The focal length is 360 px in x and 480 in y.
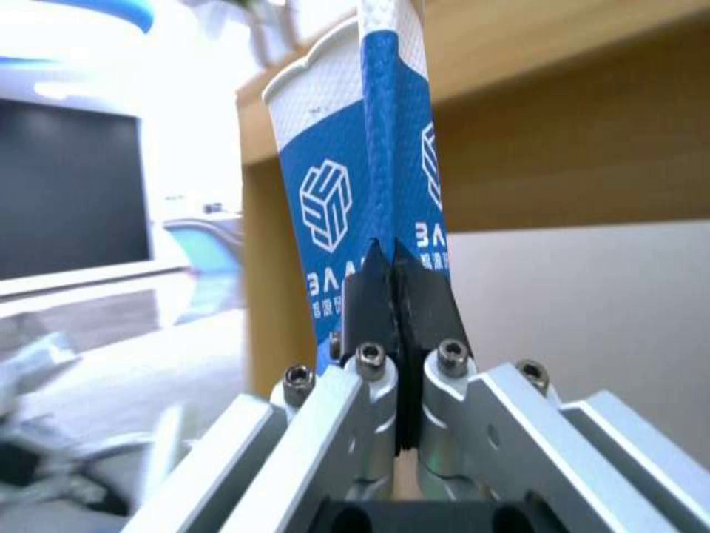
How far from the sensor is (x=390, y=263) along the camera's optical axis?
0.443ft

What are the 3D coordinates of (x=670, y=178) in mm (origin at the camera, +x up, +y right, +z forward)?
(85, 407, 461)

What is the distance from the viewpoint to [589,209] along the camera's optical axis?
531 mm

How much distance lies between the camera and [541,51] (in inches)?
10.73

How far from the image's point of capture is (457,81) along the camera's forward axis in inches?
12.51

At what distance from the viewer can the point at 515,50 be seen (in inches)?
11.22

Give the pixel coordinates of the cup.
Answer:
[332, 184]

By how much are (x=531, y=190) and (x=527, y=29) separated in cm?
34.2

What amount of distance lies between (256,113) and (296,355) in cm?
38.3

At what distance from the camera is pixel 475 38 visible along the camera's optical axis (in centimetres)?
30.6

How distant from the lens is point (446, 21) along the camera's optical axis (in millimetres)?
323

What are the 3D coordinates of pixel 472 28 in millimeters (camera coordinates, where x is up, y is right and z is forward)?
(152, 100, 307)

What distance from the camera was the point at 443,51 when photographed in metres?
0.324

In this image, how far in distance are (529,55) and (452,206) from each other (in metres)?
0.399

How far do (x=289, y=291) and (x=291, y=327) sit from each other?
0.186 feet
